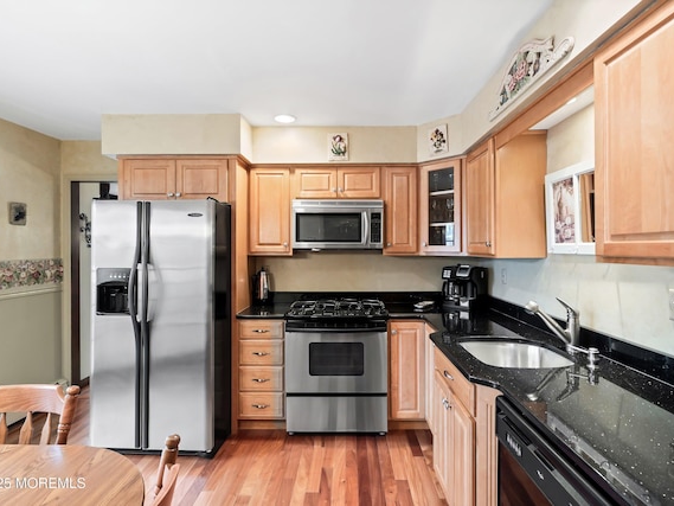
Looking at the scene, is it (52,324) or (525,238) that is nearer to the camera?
(525,238)

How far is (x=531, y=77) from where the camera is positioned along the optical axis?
1.60m

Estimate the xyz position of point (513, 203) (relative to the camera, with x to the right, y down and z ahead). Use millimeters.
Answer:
(1057, -297, 2138)

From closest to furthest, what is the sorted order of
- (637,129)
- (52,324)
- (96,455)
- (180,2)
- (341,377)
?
(637,129)
(96,455)
(180,2)
(341,377)
(52,324)

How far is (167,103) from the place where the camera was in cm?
262

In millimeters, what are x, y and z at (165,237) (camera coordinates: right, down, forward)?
(-1152, -103, 2474)

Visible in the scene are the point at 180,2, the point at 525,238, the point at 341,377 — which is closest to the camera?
the point at 180,2

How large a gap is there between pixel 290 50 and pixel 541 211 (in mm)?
1683

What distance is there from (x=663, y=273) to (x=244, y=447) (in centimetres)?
267

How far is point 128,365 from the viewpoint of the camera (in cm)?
250

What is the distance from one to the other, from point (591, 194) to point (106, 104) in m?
3.13

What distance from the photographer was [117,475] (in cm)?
106

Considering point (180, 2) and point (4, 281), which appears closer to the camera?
point (180, 2)

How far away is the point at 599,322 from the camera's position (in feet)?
5.40

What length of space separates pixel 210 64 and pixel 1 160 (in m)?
2.20

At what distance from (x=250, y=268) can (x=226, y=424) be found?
50.1 inches

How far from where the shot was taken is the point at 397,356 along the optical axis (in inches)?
109

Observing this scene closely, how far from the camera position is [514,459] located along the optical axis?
117 cm

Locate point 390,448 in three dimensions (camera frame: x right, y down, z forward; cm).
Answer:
(38, 139, 257)

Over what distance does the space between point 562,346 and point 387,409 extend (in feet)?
4.65

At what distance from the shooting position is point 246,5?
5.13 ft

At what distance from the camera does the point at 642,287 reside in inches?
55.4
